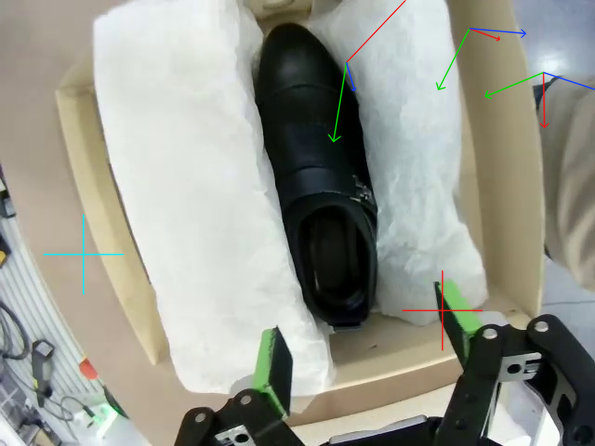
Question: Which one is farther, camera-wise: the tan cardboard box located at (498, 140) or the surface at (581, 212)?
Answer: The surface at (581, 212)

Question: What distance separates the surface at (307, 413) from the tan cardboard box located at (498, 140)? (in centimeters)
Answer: Approx. 41.3 cm

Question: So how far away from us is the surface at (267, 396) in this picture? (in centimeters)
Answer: Approx. 10.3 cm

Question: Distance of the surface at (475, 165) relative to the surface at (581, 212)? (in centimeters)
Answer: Approx. 20.1 cm

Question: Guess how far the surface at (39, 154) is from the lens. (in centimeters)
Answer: Approx. 33.3 cm

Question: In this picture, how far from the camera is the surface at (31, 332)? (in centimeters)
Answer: Approx. 53.7 cm

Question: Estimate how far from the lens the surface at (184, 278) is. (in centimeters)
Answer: Approx. 26.0 cm

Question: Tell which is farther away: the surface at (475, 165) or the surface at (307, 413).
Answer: The surface at (307, 413)

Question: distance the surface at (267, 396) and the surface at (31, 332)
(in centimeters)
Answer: Approx. 73.3 cm

